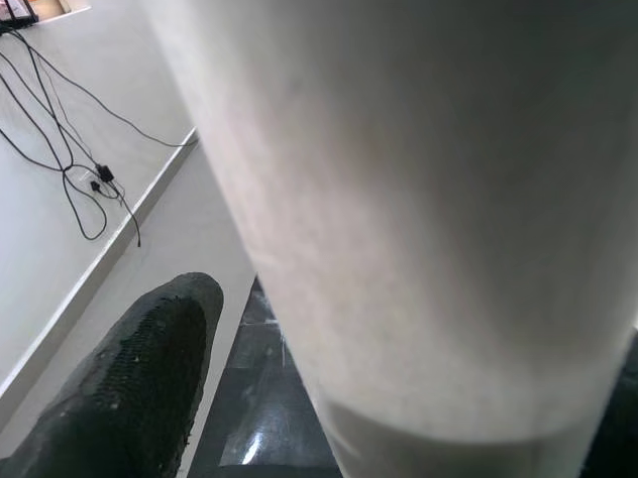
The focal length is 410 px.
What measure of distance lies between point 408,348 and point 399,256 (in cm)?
1.4

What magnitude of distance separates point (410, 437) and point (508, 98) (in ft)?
0.161

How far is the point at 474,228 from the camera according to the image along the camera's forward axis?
0.048 m

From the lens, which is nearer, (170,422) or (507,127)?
(507,127)

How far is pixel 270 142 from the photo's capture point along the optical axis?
0.187ft

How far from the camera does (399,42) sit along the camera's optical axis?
4.4 centimetres

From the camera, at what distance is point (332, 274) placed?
0.060 meters

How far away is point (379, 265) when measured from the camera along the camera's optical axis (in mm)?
55

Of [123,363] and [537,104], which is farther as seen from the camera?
[123,363]

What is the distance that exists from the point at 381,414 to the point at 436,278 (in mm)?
25

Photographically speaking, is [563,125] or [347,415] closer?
[563,125]

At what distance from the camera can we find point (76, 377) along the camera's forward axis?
0.203 ft

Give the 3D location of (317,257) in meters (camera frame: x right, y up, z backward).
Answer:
(0.000, -0.003, -0.060)

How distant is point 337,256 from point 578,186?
0.031 metres

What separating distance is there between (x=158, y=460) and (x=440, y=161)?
0.206 ft

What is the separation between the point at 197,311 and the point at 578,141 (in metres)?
0.071

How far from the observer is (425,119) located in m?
0.045

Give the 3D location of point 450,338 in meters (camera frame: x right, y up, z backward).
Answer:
(0.018, -0.013, -0.055)

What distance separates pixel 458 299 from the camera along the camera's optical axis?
0.170 ft

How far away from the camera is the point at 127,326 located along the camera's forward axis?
71mm

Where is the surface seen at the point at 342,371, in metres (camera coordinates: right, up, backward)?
(0.004, -0.021, -0.064)
